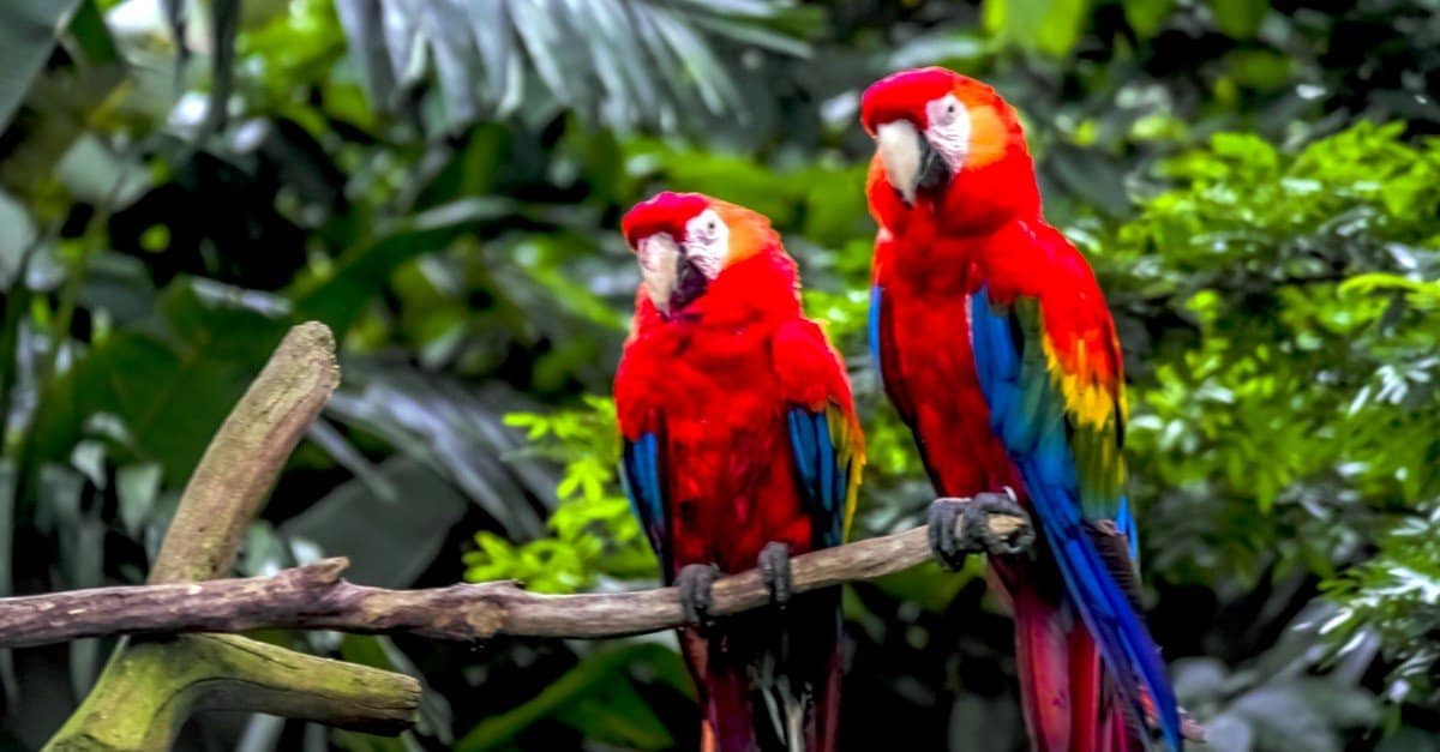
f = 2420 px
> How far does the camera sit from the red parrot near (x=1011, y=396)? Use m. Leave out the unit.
1.89
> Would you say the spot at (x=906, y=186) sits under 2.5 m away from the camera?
yes
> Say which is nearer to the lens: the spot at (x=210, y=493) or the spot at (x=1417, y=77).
spot at (x=210, y=493)
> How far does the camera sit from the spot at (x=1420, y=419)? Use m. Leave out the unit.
2.21
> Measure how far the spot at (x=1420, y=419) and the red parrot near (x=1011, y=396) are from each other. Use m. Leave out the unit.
0.52
